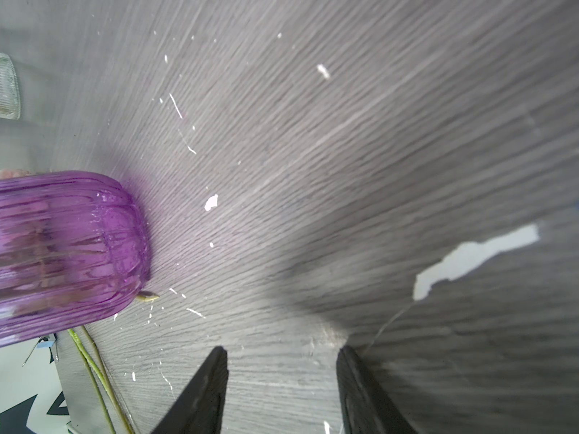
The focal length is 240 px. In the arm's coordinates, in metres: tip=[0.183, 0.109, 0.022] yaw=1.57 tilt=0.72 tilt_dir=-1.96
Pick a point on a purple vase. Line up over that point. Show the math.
Purple vase: pixel (52, 255)
Going straight down, the gripper lands at: (305, 335)
Error right in the picture ≈ -0.135 m
Error up in the picture ≈ 0.020 m
Picture right, in the arm's axes = (cos(yaw), sin(yaw)) = (cos(1.57), sin(1.57)) = (0.001, 1.000)
Picture up, in the arm's axes = (-sin(yaw), cos(yaw)) = (-1.000, 0.001)
Move = error right × picture right + error up × picture up = -0.135 × (0.001, 1.000) + 0.020 × (-1.000, 0.001) = (-0.020, -0.135) m
Target = tip + move = (0.183, 0.109) + (-0.020, -0.135) = (0.163, -0.026) m
Length of the move = √((-0.020)² + (-0.135)²) = 0.136 m
Lined up before the move (within 0.02 m)? 0.136 ≥ 0.02, so no
